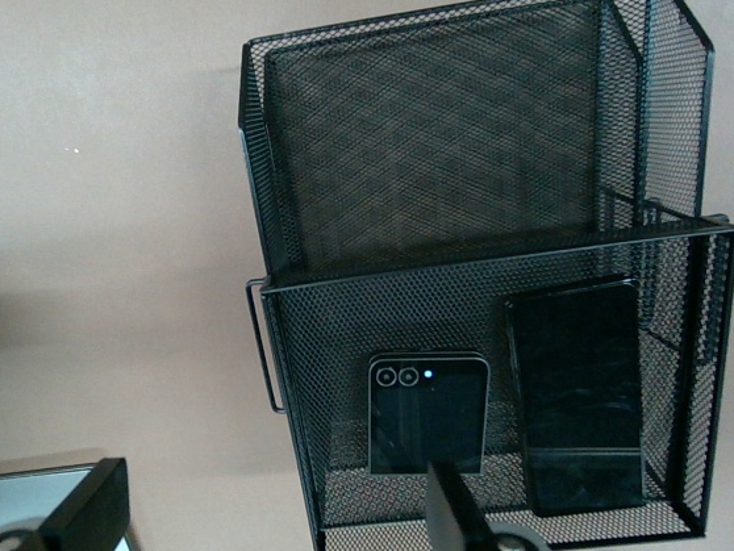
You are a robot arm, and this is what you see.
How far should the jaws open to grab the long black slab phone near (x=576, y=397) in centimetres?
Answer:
about 7.0 cm
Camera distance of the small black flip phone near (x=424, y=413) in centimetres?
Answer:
about 30.8 cm
